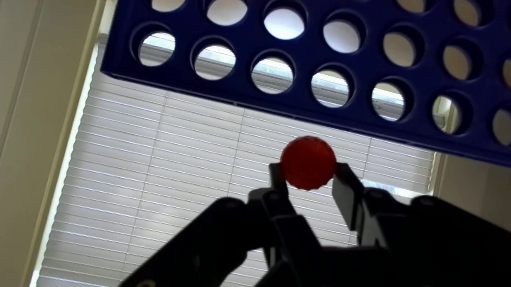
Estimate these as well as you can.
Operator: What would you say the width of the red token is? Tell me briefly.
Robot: The physical width of the red token comes out to 3.0 cm.
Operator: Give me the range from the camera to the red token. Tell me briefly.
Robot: Along the camera's viewing axis, the red token is 16.2 cm out.
